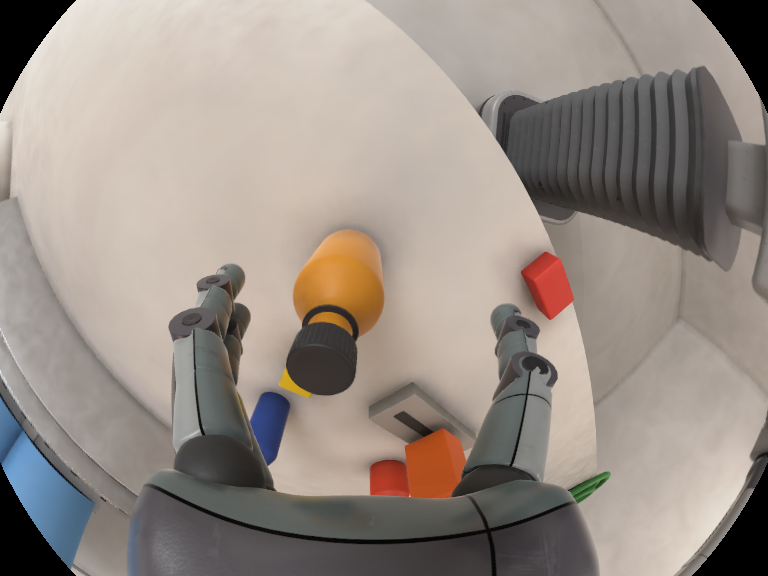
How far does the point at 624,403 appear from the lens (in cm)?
152.6

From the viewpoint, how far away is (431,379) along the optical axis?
0.935 feet

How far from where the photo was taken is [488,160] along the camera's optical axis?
0.189 metres

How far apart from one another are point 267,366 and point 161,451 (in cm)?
39.6

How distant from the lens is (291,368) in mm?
91

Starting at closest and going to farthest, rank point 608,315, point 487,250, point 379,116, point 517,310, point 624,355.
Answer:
1. point 517,310
2. point 379,116
3. point 487,250
4. point 608,315
5. point 624,355

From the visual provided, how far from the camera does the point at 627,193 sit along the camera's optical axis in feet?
0.909

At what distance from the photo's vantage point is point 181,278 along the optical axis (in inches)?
8.61

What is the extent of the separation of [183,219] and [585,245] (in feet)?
5.368

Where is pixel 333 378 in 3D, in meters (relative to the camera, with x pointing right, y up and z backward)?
(-0.020, -0.035, -0.094)

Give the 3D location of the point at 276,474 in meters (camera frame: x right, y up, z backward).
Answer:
(-0.224, -0.389, -0.397)

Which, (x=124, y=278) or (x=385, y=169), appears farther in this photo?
(x=124, y=278)

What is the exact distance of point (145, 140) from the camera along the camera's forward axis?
0.497ft

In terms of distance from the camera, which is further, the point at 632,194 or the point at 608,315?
the point at 608,315

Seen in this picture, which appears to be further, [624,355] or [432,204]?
[624,355]

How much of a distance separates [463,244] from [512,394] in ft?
0.566

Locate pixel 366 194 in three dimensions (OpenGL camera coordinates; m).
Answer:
(-0.014, 0.077, -0.199)

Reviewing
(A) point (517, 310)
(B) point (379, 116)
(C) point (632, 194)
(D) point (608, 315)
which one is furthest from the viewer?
(D) point (608, 315)

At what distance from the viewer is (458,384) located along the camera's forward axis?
292 mm

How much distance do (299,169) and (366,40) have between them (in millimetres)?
131

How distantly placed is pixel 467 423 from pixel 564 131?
64.4cm

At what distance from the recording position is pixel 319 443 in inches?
13.29

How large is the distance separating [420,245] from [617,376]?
2.877 m
